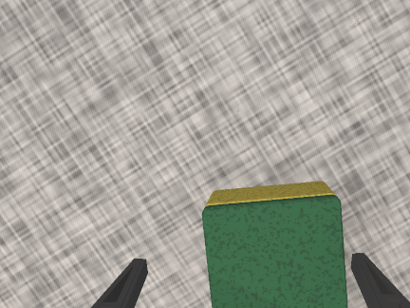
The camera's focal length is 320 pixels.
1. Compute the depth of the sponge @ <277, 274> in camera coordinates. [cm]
16.6
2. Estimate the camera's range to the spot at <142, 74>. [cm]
20.0
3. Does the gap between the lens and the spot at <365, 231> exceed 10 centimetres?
Yes.
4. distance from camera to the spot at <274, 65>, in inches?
7.3
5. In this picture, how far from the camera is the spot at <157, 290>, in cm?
22.0
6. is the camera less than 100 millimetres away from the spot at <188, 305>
No.
